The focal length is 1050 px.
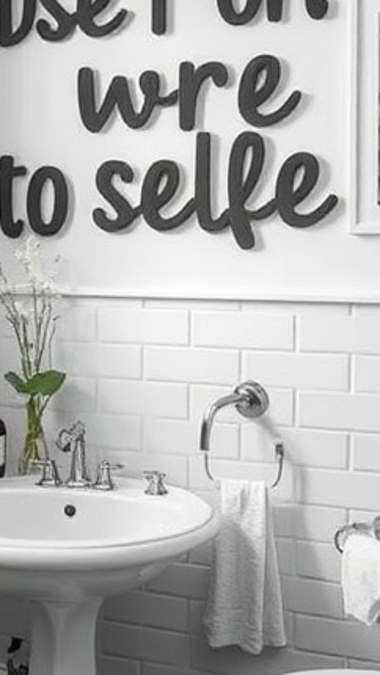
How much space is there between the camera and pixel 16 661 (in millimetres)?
2756

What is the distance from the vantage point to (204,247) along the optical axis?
260 centimetres

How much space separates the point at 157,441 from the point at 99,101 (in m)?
0.88

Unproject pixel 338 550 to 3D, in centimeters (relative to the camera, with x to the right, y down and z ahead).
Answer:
(35, 50, 252)

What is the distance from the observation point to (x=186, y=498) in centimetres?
243

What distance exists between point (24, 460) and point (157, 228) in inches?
26.7

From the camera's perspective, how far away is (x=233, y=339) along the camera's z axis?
2580 mm

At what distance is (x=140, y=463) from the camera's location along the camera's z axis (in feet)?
8.80

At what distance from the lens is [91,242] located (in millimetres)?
2700

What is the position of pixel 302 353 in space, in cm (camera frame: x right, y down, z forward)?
(27, 4, 253)

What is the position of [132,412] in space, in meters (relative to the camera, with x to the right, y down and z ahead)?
(-0.15, 0.19, 2.68)

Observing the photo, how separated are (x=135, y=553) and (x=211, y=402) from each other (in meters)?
0.64

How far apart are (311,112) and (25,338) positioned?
3.02 ft

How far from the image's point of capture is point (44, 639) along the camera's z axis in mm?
2302

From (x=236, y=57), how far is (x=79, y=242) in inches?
24.0

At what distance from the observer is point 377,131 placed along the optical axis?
2.44m

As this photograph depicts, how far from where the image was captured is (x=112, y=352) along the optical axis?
2.69 metres

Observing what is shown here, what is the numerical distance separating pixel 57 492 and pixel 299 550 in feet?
1.97
